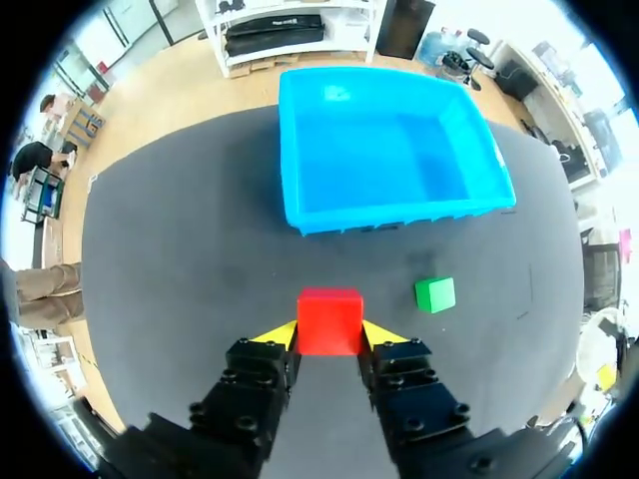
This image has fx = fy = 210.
| point (x=349, y=286) depth estimate | 20 cm. |
| farthest of point (x=275, y=91) and point (x=415, y=222) | Point (x=275, y=91). |
| Euclidean point (x=388, y=201)–point (x=349, y=286) | 10 cm. |
| estimated depth of point (x=453, y=132) | 22 cm. |
| point (x=213, y=84) depth estimate | 106 cm. |
| depth of point (x=280, y=373) | 7 cm. |
| point (x=388, y=201) camera depth | 21 cm. |
